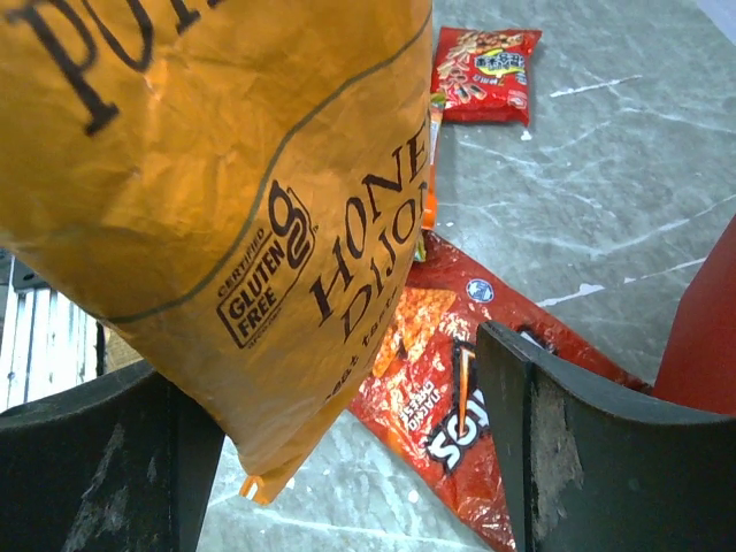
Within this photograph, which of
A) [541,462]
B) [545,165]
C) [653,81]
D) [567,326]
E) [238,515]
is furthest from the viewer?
[653,81]

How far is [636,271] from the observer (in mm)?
399

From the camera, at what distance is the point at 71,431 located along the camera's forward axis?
67mm

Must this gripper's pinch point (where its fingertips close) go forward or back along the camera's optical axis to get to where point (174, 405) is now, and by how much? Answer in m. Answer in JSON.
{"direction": "back", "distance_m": 0.049}

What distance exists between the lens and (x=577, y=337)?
0.37 metres

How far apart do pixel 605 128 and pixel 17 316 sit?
2.019 ft

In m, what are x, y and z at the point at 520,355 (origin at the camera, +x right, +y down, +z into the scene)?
(0.034, 0.020, 0.106)

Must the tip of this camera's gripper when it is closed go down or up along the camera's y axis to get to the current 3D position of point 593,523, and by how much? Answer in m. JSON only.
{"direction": "down", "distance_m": 0.024}

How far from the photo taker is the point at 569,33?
53.4 cm

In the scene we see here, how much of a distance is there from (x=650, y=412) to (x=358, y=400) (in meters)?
0.30

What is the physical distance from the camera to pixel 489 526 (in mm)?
311

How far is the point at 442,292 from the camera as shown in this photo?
0.39m

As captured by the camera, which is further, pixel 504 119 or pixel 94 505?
pixel 504 119

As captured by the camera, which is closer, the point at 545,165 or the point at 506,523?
the point at 506,523

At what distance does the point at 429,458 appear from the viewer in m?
0.33

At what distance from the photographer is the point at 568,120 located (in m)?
0.48

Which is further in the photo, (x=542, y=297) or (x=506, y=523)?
(x=542, y=297)

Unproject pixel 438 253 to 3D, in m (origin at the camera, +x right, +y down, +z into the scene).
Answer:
(0.057, -0.018, 0.414)

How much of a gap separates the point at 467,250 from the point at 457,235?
18 millimetres

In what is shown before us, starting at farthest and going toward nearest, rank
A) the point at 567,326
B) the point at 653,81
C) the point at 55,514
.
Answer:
the point at 653,81
the point at 567,326
the point at 55,514

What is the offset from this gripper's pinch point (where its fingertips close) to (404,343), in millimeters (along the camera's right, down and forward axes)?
(25, 40, 217)

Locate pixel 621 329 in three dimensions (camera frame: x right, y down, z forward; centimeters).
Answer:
(20.7, 4.8, 37.9)

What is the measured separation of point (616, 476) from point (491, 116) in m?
0.46

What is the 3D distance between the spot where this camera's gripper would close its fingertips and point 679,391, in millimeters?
236

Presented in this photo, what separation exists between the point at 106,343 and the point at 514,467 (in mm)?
405

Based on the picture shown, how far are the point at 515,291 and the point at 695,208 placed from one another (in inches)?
7.79

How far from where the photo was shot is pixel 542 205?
0.44 meters
